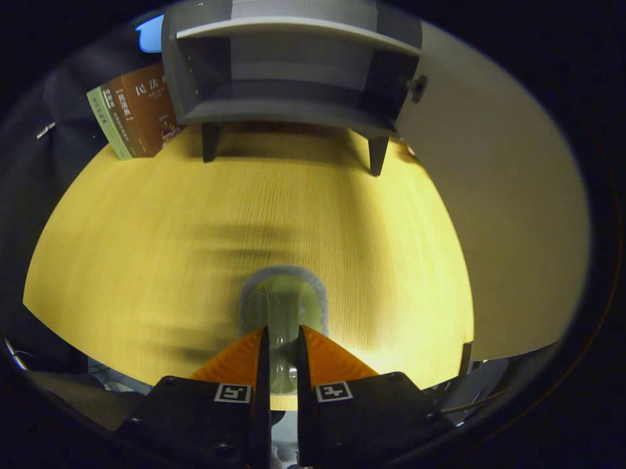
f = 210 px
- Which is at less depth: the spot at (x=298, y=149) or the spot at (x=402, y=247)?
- the spot at (x=402, y=247)
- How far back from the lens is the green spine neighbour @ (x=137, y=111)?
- about 13.8 centimetres
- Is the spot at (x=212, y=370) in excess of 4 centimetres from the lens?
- yes
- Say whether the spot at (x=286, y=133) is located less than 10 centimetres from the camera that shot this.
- no
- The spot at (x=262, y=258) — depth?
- about 18.3 centimetres
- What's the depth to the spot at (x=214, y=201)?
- about 19.9 centimetres
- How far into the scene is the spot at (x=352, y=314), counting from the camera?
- about 17.7 centimetres
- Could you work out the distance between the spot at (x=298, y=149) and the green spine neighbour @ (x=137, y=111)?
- about 21.3 centimetres
